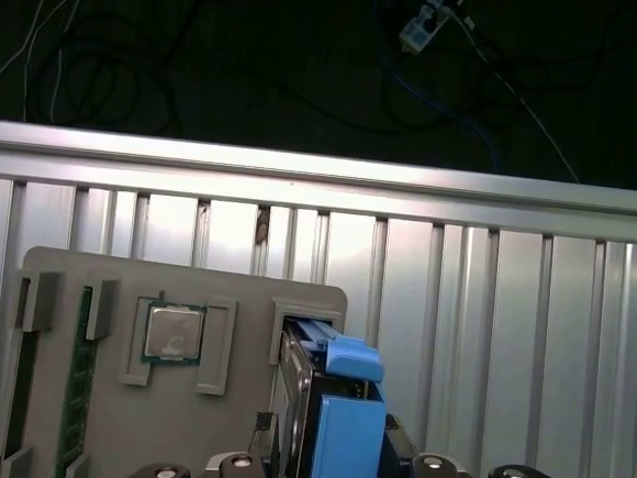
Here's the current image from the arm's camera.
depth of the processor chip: 10.5 inches.
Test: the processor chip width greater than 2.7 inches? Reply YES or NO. NO.
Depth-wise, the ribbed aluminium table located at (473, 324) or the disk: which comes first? The disk.
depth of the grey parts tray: 10.7 inches.
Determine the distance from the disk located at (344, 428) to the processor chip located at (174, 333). 6.5 inches.
